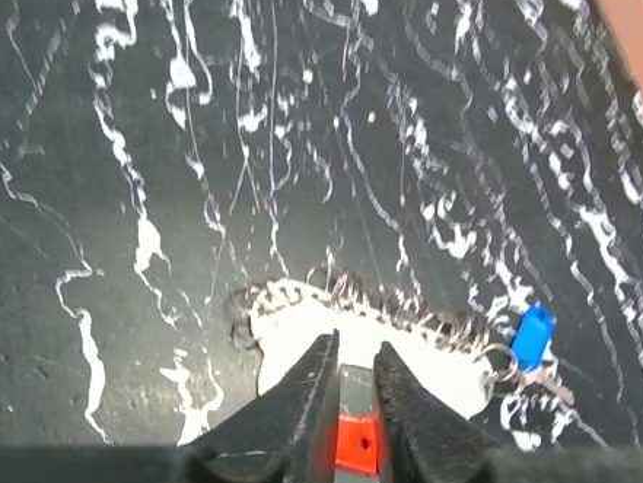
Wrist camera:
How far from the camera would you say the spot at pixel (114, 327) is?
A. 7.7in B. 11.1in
B. 11.1in
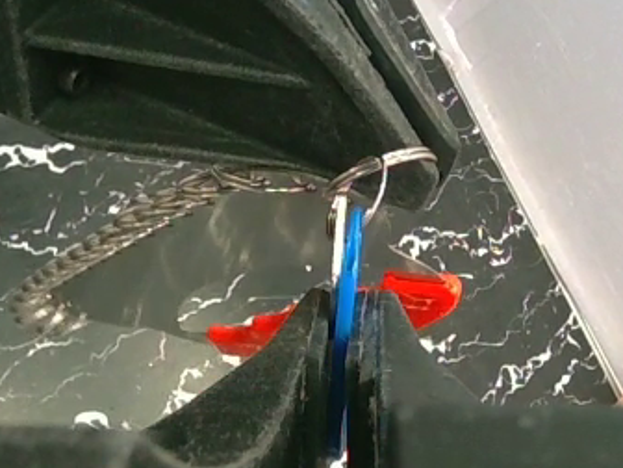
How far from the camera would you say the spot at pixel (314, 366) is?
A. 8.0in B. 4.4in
B. 4.4in
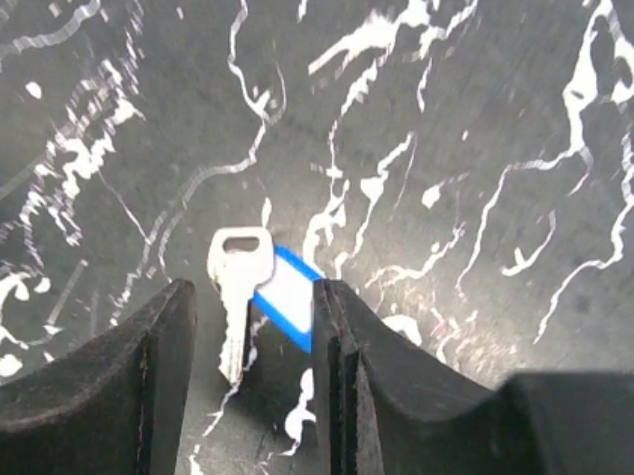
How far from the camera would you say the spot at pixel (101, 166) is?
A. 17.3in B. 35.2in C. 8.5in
C. 8.5in
